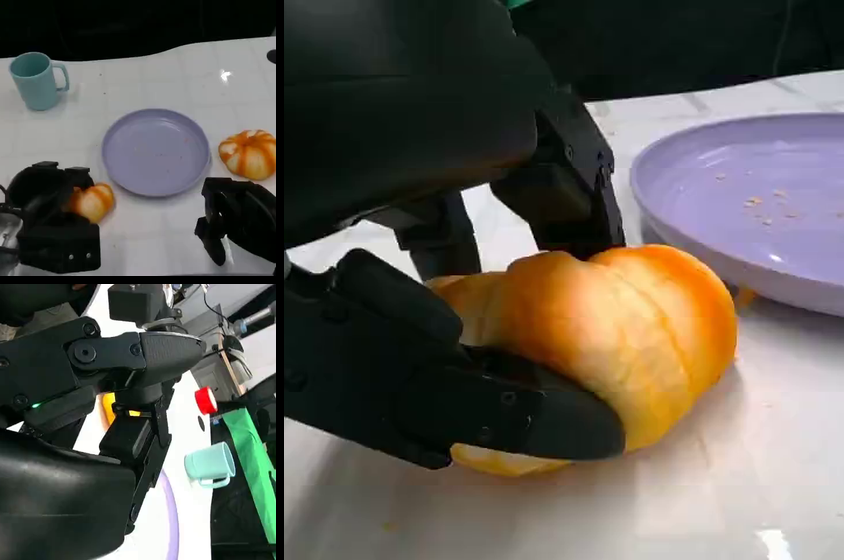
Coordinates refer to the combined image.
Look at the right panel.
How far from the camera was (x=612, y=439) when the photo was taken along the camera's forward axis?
104 millimetres

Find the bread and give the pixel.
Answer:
[615,338]

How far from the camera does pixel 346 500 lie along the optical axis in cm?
12.5

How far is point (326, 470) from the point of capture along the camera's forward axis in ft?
0.44

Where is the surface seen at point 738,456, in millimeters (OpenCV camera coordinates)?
(48, 49, 128)

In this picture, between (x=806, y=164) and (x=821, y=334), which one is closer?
(x=821, y=334)

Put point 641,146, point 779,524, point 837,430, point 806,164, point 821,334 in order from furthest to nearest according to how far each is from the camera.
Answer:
point 641,146 → point 806,164 → point 821,334 → point 837,430 → point 779,524

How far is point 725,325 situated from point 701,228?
0.11 meters

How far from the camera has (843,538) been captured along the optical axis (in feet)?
0.35

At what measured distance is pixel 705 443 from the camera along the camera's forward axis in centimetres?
13.3

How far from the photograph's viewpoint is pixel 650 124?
1.339 ft

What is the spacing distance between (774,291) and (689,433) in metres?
0.07

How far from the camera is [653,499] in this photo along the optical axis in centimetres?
12.0

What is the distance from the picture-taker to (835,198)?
0.802ft

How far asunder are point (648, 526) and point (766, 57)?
0.85 meters

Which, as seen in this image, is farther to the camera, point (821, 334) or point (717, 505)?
point (821, 334)

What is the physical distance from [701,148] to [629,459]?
0.21 metres

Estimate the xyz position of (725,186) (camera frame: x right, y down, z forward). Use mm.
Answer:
(91, -53, 263)
